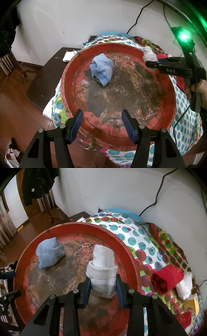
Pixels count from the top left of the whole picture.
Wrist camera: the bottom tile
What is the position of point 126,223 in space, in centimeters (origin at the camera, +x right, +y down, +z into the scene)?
(7.5, -10.1, 23.1)

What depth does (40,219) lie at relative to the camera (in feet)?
4.48

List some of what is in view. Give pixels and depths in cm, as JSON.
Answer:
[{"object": "red tray", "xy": [129, 263], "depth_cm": 15.5}, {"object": "white sock roll", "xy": [102, 271], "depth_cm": 9.4}]

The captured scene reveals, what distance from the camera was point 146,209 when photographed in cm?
22.0

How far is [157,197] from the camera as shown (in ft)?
0.52

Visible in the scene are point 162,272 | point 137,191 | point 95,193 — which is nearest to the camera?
point 162,272

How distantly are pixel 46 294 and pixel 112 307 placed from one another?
0.15 meters

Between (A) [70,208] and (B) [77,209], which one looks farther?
(A) [70,208]

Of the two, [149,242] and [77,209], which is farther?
[77,209]

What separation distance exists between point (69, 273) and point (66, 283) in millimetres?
24

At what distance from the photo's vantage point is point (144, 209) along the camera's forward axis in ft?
0.72

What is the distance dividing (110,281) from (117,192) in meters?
0.36

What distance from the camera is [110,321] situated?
117mm

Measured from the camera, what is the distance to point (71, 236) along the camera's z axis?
22.6 cm

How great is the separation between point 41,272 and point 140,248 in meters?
0.28

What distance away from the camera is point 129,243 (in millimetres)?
206

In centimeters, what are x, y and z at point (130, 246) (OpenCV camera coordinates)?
(7.2, -2.5, 20.4)

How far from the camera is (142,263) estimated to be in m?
0.18
